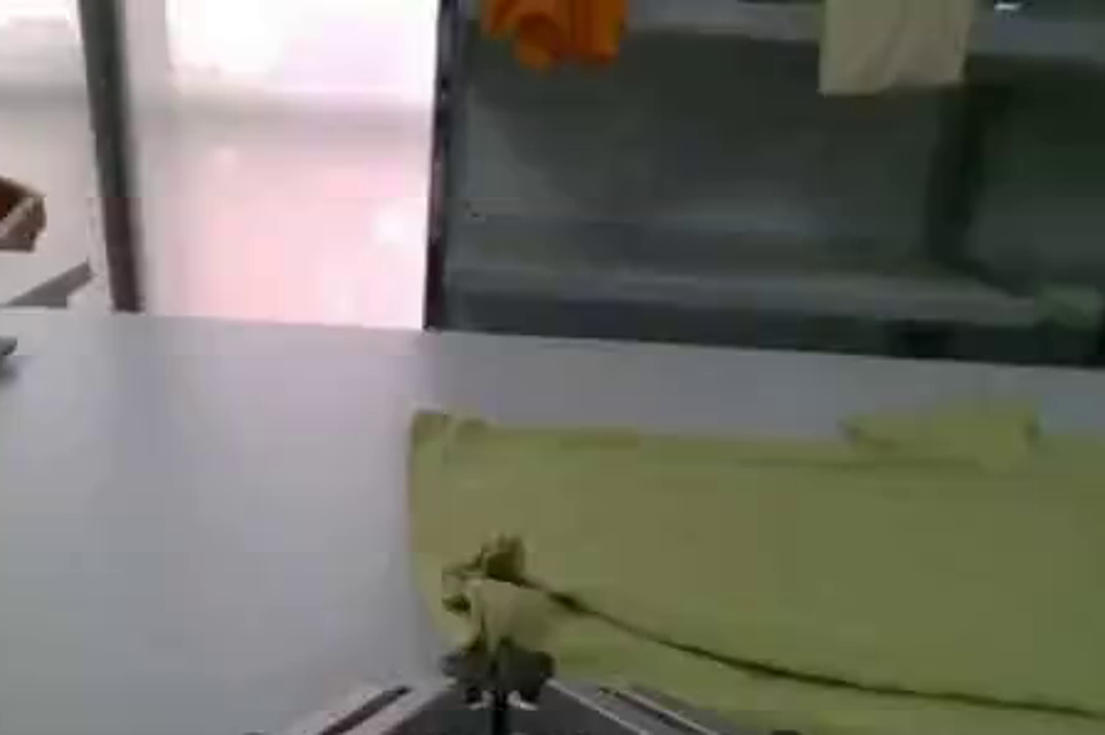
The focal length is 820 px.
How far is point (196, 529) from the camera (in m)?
0.370
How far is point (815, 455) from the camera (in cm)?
47.9
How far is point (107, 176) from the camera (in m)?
1.702
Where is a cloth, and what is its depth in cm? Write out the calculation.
Location: (894, 45)
Edge pixels: (822, 46), (968, 46)
Apparent span = 968 - 822 = 146 px
Actual span ≈ 19.3 cm
Depth = focal length · actual span / apparent span = 820 · 19.3 / 146 = 108.4 cm
